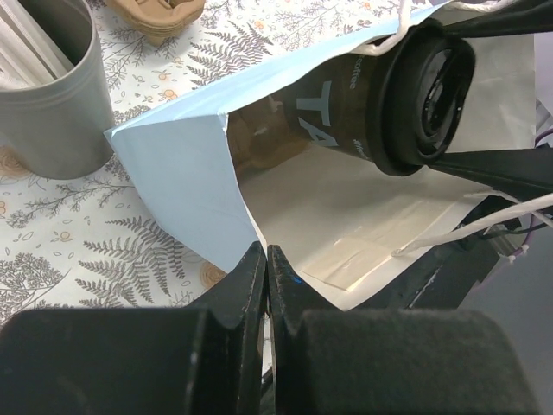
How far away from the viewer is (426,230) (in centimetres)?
20.1

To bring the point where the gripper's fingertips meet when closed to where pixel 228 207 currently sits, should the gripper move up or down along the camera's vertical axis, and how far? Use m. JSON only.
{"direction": "up", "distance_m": 0.020}

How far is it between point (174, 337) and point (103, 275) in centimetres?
34.9

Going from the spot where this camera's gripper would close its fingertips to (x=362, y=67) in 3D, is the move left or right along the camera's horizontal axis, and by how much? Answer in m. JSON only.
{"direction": "right", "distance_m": 0.052}

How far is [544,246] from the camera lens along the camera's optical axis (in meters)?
0.556

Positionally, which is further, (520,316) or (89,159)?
(520,316)

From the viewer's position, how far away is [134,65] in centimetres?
41.1

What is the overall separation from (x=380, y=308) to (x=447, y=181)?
241 millimetres

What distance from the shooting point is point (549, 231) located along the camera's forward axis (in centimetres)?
56.9

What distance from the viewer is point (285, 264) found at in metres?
0.114

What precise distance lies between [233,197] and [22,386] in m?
0.114

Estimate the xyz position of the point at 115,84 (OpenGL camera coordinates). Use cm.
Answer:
(-18.2, 14.9, -39.6)

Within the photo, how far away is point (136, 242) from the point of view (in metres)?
0.356

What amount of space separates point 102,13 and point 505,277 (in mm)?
670

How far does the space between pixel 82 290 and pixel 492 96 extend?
387mm

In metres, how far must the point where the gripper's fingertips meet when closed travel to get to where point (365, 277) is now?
0.062

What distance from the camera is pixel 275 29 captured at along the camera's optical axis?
1.634ft

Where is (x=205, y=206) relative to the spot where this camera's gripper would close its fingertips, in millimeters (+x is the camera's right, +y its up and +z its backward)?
(-30, 20, -16)

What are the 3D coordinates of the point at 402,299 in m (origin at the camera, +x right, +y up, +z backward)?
(0.174, -0.116, -0.442)

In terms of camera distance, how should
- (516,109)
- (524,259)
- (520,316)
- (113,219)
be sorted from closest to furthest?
(516,109), (113,219), (520,316), (524,259)

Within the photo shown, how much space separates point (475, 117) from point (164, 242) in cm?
30.8

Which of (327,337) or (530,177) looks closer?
(327,337)

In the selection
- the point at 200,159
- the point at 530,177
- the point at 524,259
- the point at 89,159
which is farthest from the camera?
the point at 524,259

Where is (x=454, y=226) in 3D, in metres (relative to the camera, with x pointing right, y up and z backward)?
(0.110, -0.010, -0.200)

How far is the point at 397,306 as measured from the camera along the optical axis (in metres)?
0.437

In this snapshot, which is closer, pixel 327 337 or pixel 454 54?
pixel 327 337

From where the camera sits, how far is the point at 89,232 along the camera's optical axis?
344 mm
